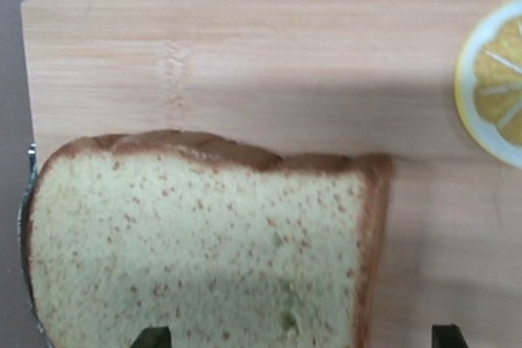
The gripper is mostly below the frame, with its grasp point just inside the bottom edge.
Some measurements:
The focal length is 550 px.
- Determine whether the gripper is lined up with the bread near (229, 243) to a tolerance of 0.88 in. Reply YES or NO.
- NO
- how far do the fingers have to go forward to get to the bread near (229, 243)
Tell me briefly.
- Estimated 1.8 in.
